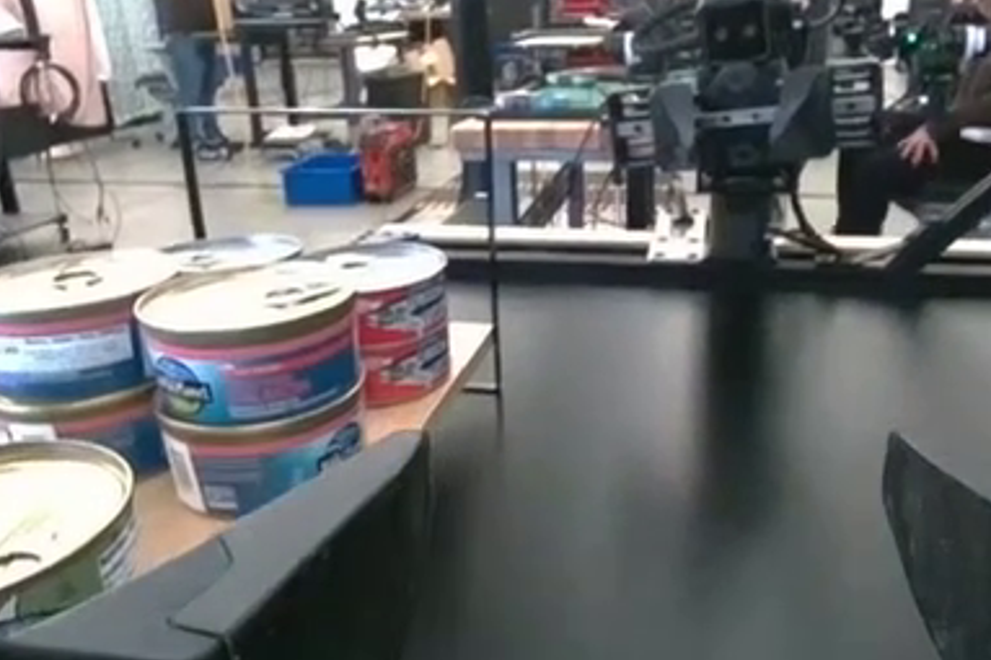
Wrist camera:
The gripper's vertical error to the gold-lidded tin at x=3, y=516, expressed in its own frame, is 75 mm down.
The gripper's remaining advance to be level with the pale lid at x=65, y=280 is 254 mm.
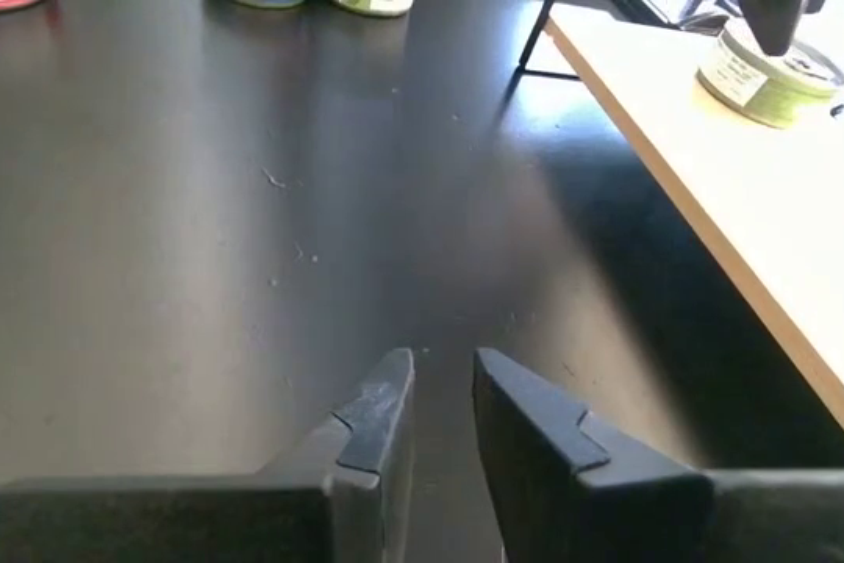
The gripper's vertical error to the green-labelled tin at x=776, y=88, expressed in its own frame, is 59 mm up.
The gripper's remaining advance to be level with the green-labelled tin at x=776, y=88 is 249 mm.
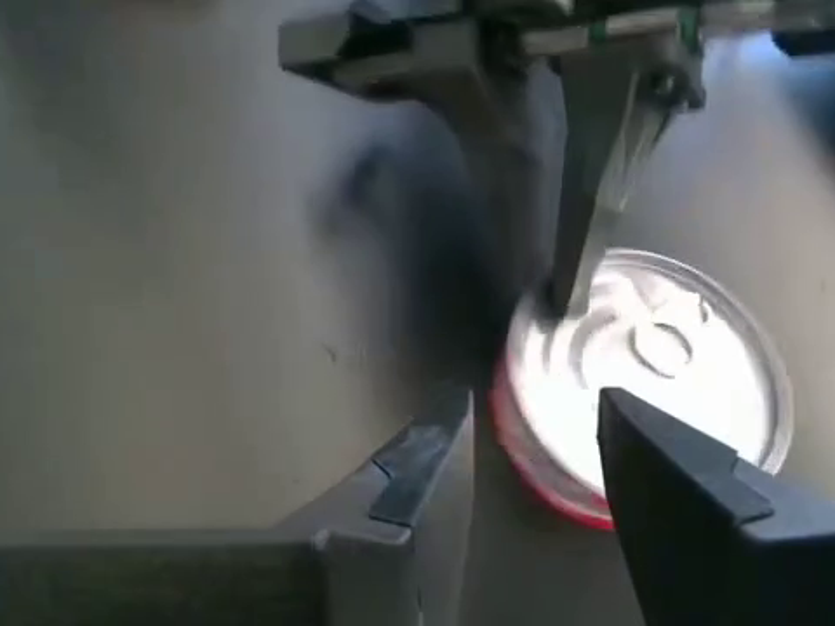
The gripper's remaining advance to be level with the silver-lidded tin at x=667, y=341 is 72 mm.
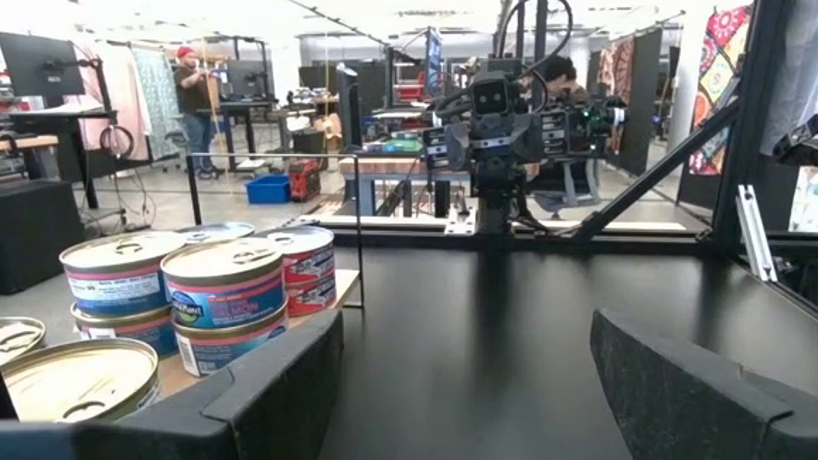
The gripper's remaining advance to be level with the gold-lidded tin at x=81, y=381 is 98 mm.
